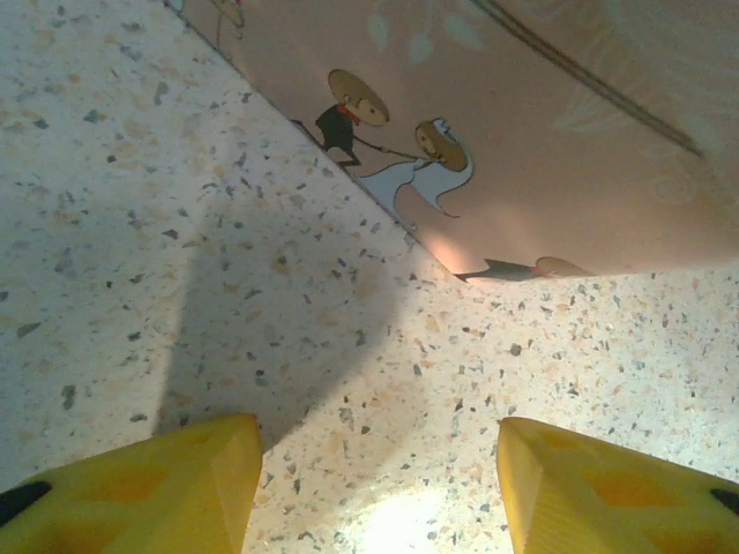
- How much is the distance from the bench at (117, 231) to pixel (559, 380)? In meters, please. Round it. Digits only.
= 0.12
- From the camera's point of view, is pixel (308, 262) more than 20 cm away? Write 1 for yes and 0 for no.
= 0
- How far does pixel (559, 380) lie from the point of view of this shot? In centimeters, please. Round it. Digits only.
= 13
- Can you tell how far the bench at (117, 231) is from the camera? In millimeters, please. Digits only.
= 88
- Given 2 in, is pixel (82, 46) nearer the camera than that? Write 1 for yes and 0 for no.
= 0
